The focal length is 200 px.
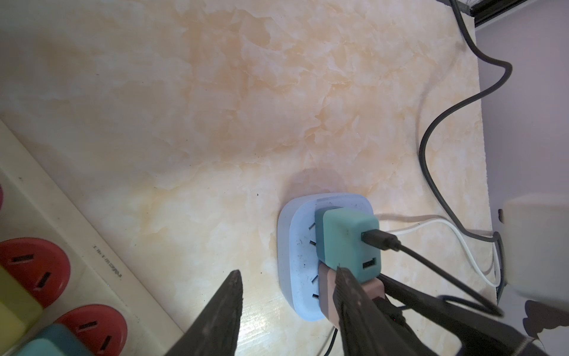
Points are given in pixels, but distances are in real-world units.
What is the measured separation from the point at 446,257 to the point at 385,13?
0.35m

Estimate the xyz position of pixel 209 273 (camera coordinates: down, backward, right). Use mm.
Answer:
(78, -163, -63)

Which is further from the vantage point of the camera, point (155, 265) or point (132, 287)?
point (155, 265)

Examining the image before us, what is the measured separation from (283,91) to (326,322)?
0.23m

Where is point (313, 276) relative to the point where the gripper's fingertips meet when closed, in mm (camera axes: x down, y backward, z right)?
(35, -79, 24)

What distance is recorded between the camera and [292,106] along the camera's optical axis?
0.20 metres

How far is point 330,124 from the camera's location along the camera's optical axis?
0.22m

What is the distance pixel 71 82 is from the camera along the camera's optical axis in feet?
0.43

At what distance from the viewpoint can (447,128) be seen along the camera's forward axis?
1.056 feet

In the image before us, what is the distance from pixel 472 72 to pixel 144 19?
50.1cm

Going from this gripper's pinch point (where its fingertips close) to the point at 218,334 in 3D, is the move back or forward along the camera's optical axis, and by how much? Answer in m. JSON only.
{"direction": "back", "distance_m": 0.030}

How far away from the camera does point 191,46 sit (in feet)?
0.53

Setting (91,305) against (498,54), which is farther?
(498,54)

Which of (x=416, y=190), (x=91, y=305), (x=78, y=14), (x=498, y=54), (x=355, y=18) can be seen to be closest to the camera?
(x=91, y=305)

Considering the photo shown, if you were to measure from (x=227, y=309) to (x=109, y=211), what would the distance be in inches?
4.73

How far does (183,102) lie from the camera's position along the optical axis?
15.9 cm

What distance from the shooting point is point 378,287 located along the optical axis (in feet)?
0.46

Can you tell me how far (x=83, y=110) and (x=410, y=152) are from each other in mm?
344

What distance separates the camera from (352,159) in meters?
0.23

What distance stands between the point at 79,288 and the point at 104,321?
0.02 m

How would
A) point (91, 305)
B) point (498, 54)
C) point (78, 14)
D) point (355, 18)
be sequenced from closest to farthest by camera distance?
point (91, 305) → point (78, 14) → point (355, 18) → point (498, 54)

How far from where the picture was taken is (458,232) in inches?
12.42

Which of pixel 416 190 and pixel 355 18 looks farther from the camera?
pixel 416 190

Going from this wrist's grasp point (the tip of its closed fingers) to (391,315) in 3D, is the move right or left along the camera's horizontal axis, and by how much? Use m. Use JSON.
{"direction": "right", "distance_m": 0.068}

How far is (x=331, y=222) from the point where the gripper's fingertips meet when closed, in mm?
71

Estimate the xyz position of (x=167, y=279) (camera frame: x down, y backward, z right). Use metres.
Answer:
(0.077, -0.150, -0.089)

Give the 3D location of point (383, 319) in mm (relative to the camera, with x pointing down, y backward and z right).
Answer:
(45, -65, 32)
